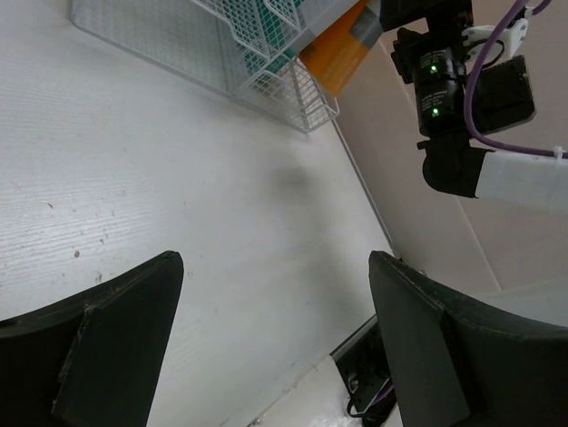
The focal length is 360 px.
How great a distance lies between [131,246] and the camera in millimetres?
335

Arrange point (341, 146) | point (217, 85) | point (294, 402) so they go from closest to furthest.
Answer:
point (294, 402)
point (217, 85)
point (341, 146)

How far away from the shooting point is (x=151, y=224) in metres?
0.360

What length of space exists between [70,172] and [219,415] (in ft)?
0.861

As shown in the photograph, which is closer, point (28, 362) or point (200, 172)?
point (28, 362)

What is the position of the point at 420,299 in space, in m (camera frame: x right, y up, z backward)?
(0.035, -0.022, -0.091)

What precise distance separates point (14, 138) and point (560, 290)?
21.61 inches

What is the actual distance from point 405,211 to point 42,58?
2.247 ft

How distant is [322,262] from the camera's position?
541 millimetres

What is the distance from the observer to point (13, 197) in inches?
11.10

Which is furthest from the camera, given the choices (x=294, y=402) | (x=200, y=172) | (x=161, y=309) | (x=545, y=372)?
(x=200, y=172)

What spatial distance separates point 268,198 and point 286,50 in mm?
233

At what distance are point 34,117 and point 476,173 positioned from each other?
0.452 metres

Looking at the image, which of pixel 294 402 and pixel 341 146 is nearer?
pixel 294 402

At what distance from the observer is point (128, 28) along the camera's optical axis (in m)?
0.447

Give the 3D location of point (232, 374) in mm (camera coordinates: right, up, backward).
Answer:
(-52, -163, -355)

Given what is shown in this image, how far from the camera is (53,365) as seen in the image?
68 mm

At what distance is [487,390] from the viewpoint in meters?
0.061

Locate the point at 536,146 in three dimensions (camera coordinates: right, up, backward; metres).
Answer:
(0.449, 0.119, -0.621)

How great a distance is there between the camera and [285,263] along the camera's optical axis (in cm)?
48.1

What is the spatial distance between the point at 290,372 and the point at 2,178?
339 mm

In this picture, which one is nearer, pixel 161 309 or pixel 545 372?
pixel 545 372

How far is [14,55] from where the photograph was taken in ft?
1.082
